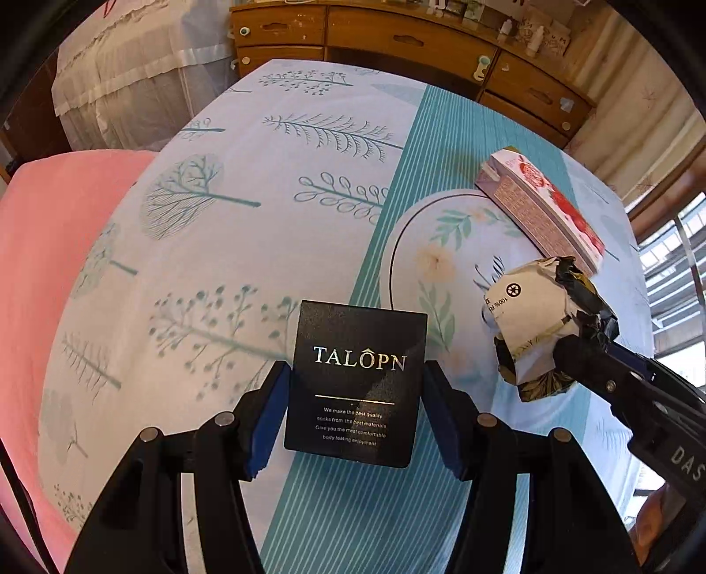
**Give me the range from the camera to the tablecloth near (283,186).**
19.5 cm.

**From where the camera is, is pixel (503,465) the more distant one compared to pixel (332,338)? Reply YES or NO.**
NO.

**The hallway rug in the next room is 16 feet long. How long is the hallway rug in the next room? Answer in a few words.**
16 feet long

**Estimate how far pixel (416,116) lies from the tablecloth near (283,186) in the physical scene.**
18.0 cm.

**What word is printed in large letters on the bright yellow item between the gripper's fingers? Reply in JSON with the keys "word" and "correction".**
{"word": "TALÔPN", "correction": "The item between the gripper's fingers is black, not bright yellow."}

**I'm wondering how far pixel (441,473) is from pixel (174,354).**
18.3 cm.

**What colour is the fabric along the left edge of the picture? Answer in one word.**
Pink

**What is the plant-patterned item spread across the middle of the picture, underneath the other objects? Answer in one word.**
Tablecloth

